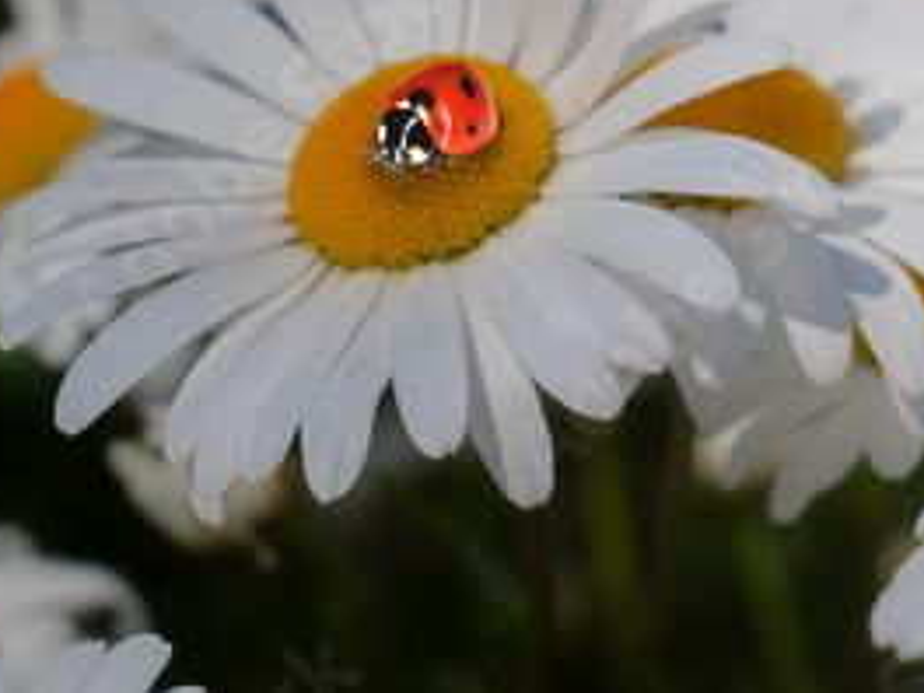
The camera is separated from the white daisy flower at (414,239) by 0.16 metres.
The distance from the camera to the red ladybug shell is 0.16 metres.
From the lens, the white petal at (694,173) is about 0.16 metres away.
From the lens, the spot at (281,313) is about 0.16 metres away.
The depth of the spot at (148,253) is 0.17 metres.
